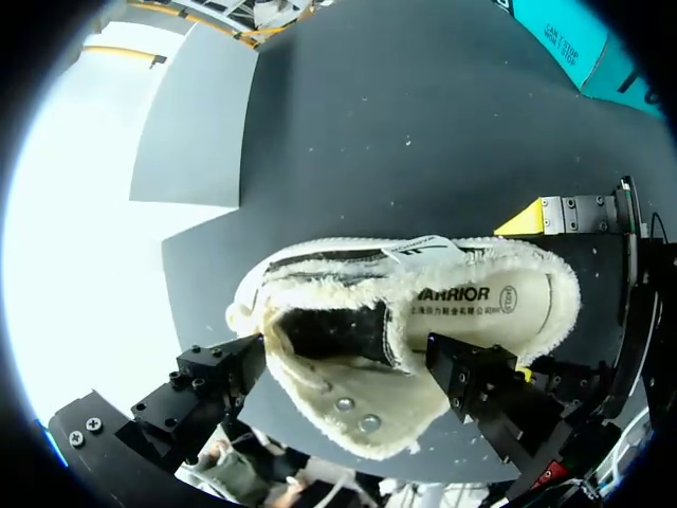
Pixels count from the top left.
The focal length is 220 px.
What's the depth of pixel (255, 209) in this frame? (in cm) 23.5 cm
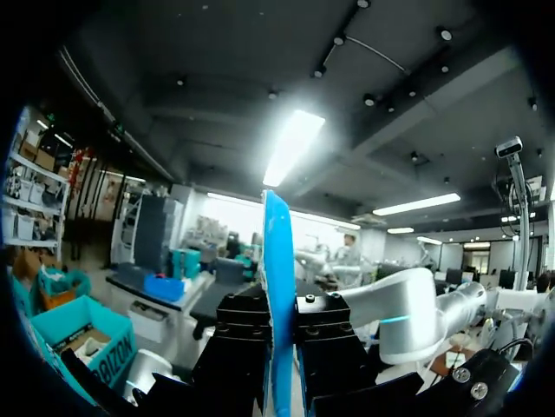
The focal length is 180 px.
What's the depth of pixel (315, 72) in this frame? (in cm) 155.1 cm
